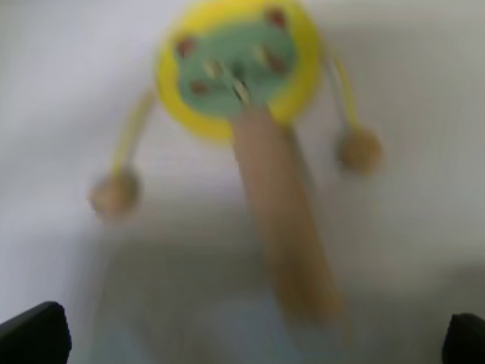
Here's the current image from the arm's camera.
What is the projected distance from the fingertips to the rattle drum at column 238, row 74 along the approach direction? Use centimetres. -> 6.2 cm
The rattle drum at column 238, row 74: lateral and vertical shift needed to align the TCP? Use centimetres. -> 0.9 cm left and 4.4 cm up
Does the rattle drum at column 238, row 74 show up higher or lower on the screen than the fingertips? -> higher
